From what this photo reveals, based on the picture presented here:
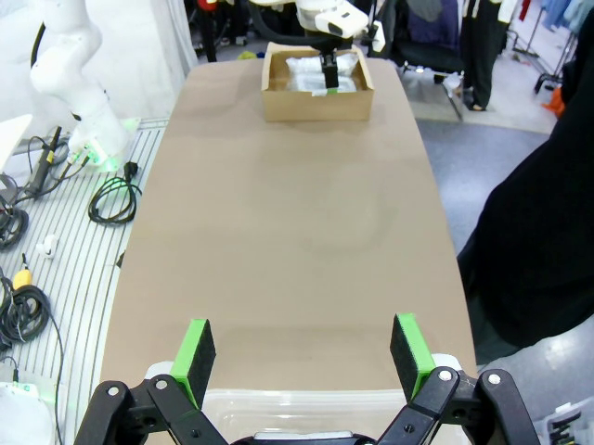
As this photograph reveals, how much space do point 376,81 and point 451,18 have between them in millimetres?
1733

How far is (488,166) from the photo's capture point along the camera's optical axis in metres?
1.93

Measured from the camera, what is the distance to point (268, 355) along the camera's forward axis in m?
0.47

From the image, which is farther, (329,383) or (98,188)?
(98,188)

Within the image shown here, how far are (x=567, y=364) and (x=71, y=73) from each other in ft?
7.44

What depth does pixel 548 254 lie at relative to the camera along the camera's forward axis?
47.1cm

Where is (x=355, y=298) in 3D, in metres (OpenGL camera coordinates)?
(0.091, -0.110, -0.517)

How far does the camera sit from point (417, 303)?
20.04 inches

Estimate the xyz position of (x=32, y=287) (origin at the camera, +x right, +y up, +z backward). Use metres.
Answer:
(-0.648, -0.144, -0.635)

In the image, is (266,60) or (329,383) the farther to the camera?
(266,60)

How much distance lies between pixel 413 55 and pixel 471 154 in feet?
2.52

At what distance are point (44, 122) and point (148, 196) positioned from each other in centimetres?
202.5

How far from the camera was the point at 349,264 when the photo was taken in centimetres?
54.9

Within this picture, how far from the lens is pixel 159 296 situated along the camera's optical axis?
0.52 meters

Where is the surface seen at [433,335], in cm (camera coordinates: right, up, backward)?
(21.1, -16.5, -47.9)

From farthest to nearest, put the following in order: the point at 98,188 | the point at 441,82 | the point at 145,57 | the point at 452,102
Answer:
the point at 441,82 > the point at 452,102 > the point at 145,57 > the point at 98,188

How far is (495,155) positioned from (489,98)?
1.819ft

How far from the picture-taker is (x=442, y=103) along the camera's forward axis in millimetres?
2264

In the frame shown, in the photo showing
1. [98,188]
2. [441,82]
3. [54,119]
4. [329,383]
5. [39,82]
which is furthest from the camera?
[441,82]

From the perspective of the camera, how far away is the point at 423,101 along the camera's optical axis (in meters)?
2.26

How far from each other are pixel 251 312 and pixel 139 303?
194mm

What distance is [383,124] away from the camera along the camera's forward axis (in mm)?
738

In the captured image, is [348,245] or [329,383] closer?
[329,383]
